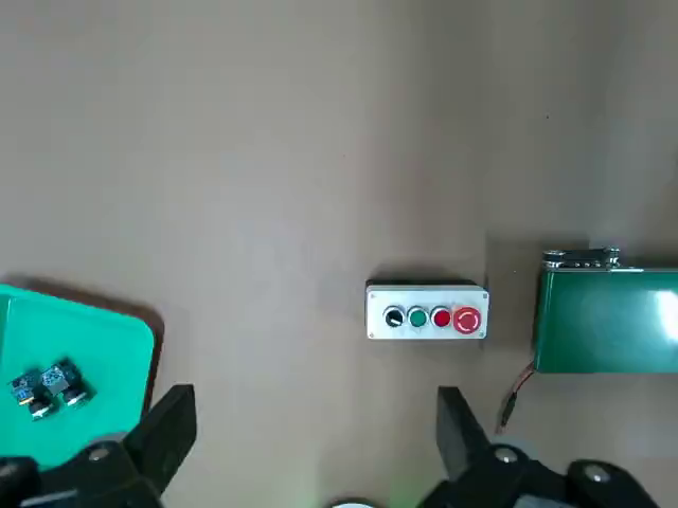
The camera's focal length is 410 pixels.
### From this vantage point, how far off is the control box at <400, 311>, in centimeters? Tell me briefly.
57.4 cm.

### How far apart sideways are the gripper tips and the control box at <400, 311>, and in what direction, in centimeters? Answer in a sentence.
It's 8.5 cm right.

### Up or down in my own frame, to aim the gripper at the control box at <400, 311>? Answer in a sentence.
Move down.

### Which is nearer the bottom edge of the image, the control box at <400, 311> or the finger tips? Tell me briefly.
The finger tips are closer to the bottom edge than the control box at <400, 311>.

